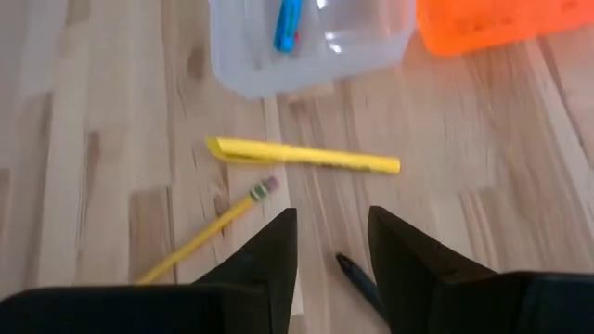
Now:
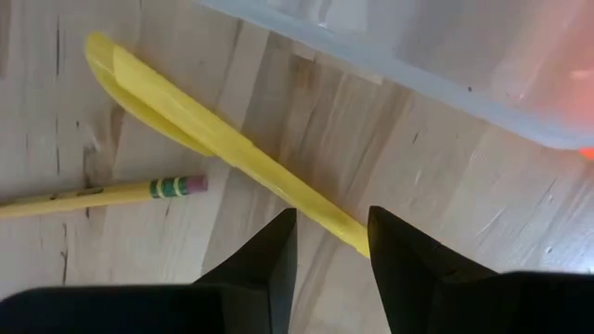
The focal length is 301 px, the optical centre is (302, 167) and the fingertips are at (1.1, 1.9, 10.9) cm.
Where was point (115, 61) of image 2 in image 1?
[219, 143]
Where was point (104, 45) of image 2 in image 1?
[213, 139]
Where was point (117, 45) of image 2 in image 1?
[217, 136]
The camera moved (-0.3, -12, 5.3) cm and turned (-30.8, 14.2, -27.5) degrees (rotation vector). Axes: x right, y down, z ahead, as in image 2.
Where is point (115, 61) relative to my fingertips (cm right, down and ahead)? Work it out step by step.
Match in image 1: (219, 143)
Lens distortion: small
With the camera's turn undone = (219, 143) rotated by (30.8, -14.2, 27.5) degrees = (174, -135)
Disparity in y = -135 − 61 = -196 px
Pixels from centre = -135 − 167 = -302 px
Depth = (focal length × move down − pixels from centre × move ahead) ÷ disparity = (301 × (-12) − (-302) × 5.3) ÷ (-196) = (-3612 − (-1600.6)) ÷ (-196) = -2011.4 ÷ (-196) = 10.3 cm
Right of the camera = (x − centre x) × depth ÷ focal length = (115 − 302) × 10.3 ÷ 301 = -6.4 cm
Down from the camera = (y − centre y) × depth ÷ focal length = (61 − 167) × 10.3 ÷ 301 = -3.6 cm
Offset = (right, down, depth) − fingertips = (-6.4, -3.6, 10.3) − (1.1, 1.9, 10.9) = (-7.5, -5.5, -0.6) cm
Would closing now pinch that exact spot? no
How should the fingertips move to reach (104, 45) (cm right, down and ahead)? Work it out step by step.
Match in image 1: (213, 139)
Lens distortion: small
With the camera's turn undone = (213, 139) rotated by (30.8, -14.2, 27.5) degrees = (167, -148)
Disparity in y = -148 − 45 = -193 px
Pixels from centre = -148 − 167 = -315 px
Depth = (focal length × move down − pixels from centre × move ahead) ÷ disparity = (301 × (-12) − (-315) × 5.3) ÷ (-193) = (-3612 − (-1669.5)) ÷ (-193) = -1942.5 ÷ (-193) = 10.1 cm
Right of the camera = (x − centre x) × depth ÷ focal length = (104 − 302) × 10.1 ÷ 301 = -6.6 cm
Down from the camera = (y − centre y) × depth ÷ focal length = (45 − 167) × 10.1 ÷ 301 = -4.1 cm
Offset = (right, down, depth) − fingertips = (-6.6, -4.1, 10.1) − (1.1, 1.9, 10.9) = (-7.7, -6.0, -0.8) cm
Would closing now pinch that exact spot? no
